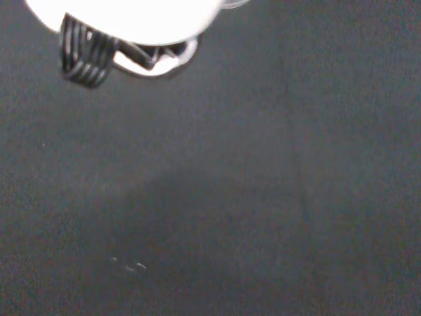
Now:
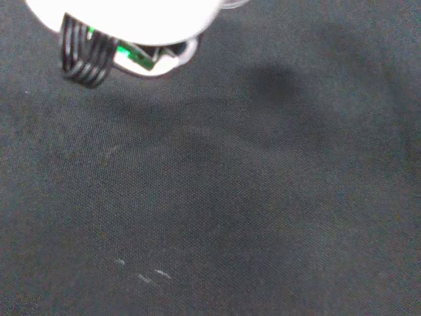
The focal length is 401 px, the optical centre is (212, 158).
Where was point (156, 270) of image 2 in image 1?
[137, 263]
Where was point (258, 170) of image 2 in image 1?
[204, 196]
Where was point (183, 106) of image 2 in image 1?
[155, 152]
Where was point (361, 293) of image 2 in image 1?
[265, 275]
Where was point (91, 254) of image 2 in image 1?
[95, 254]
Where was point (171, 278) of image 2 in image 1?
[146, 268]
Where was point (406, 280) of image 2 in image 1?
[294, 266]
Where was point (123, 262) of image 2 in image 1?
[115, 259]
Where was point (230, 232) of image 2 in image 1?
[185, 238]
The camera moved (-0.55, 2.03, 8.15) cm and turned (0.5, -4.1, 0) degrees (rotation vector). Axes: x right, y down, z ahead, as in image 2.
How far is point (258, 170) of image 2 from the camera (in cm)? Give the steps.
In image 1: (204, 196)
Lens distortion: small
Without the rotation = (204, 196) rotated by (-0.5, 4.1, 0) degrees = (233, 200)
Disparity in y = 200 − 170 = 30 px
Pixels from centre = 200 − 158 = 42 px
Depth = (focal length × move down − pixels from centre × move ahead) ÷ disparity = (401 × 2.03 − 42 × 8.15) ÷ 30 = (814.03 − 342.3) ÷ 30 = 471.73 ÷ 30 = 15.7 cm
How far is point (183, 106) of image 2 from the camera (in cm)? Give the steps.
In image 1: (155, 152)
Lens distortion: small
Without the rotation = (155, 152) rotated by (-0.5, 4.1, 0) degrees = (184, 156)
Disparity in y = 156 − 106 = 50 px
Pixels from centre = 156 − 158 = -2 px
Depth = (focal length × move down − pixels from centre × move ahead) ÷ disparity = (401 × 2.03 − (-2) × 8.15) ÷ 50 = (814.03 − (-16.3)) ÷ 50 = 830.33 ÷ 50 = 16.6 cm
